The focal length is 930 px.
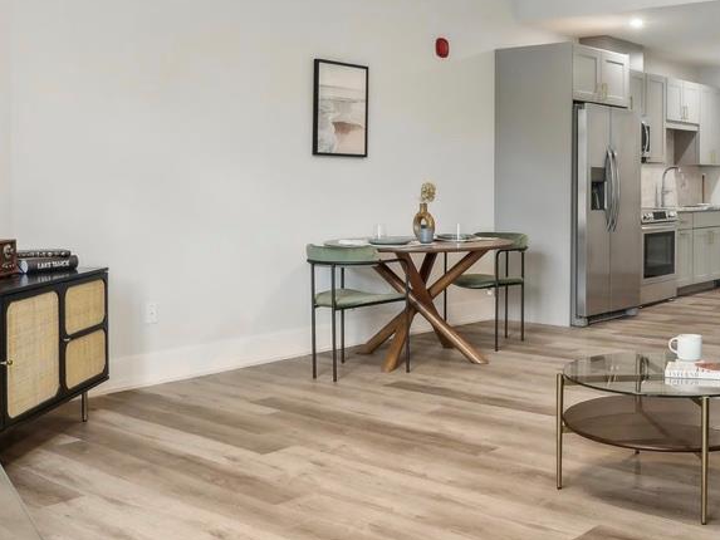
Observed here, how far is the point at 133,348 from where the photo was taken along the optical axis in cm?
526

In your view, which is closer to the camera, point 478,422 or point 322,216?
point 478,422

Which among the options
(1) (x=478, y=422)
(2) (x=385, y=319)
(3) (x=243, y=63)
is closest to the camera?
(1) (x=478, y=422)

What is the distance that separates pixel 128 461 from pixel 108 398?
3.81 ft

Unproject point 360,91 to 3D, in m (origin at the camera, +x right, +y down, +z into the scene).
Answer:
(0.03, -1.22, 6.29)

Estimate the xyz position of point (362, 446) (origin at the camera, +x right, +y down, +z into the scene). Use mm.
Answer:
(36, 734, 4043)

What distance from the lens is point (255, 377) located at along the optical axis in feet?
17.9

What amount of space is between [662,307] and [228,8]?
4903 mm

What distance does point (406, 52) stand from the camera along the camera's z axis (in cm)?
664

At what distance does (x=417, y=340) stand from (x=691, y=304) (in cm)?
322

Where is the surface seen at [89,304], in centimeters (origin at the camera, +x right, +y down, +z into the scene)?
(-119, 14, 451)

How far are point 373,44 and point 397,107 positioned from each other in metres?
0.49

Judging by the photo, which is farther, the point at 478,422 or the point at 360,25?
the point at 360,25

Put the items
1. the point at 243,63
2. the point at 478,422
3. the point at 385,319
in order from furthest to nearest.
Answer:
1. the point at 385,319
2. the point at 243,63
3. the point at 478,422

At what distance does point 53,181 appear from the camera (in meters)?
4.90

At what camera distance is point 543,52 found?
710 cm

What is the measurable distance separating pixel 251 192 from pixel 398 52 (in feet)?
5.42

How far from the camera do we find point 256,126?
571 centimetres

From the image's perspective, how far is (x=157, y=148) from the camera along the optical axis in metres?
5.28

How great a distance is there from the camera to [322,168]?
241 inches

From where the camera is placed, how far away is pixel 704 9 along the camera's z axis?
6.70m

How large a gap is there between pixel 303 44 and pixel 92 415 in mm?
2565

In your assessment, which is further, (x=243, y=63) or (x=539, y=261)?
(x=539, y=261)
